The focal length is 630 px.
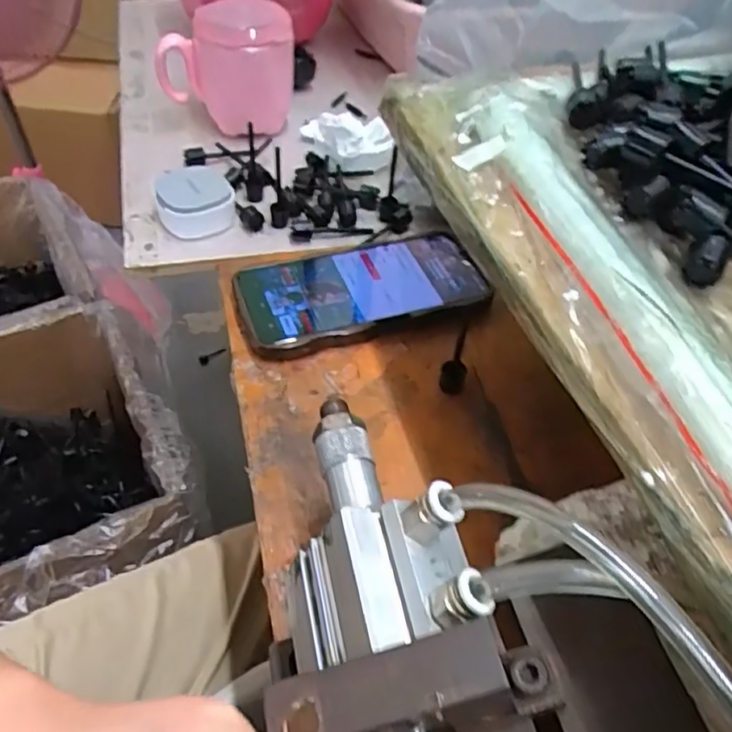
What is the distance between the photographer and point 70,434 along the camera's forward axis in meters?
0.863

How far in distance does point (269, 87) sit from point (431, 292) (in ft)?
0.918

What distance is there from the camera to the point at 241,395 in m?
0.376

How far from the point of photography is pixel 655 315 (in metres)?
0.211

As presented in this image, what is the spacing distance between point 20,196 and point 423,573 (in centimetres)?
96.3

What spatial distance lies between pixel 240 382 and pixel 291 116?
299 mm

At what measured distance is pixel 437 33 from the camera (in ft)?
1.554

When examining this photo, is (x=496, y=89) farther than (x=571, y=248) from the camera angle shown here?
Yes

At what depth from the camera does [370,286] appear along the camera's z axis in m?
0.422

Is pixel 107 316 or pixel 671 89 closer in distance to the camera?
pixel 671 89

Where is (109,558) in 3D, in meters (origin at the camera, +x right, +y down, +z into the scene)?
(-0.233, 0.175, 0.572)

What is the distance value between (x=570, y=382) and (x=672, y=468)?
4.5 cm

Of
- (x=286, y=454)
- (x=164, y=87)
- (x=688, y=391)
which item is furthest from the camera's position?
(x=164, y=87)

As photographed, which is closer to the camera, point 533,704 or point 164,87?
point 533,704

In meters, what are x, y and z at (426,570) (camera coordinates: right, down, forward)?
(0.021, 0.070, 0.216)

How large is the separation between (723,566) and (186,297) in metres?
1.234

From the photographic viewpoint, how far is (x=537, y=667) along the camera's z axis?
0.216m

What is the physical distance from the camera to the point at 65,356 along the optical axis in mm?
800

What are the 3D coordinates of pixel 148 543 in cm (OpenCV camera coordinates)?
(-20.5, 16.8, 59.6)

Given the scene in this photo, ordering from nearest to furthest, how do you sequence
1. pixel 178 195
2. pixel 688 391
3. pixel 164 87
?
pixel 688 391
pixel 178 195
pixel 164 87

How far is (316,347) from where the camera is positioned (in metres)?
0.396

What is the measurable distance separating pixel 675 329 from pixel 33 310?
0.761 meters

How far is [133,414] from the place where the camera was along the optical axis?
682 mm
